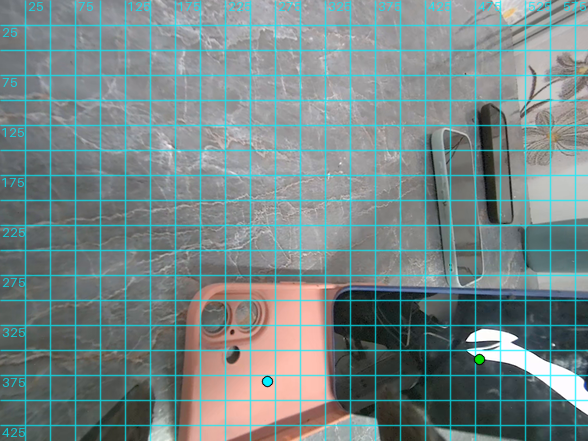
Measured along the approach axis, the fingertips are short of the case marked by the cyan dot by 1.3 in.
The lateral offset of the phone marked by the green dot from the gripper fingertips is 4.3 in right.
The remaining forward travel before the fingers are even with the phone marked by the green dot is 1.4 in.
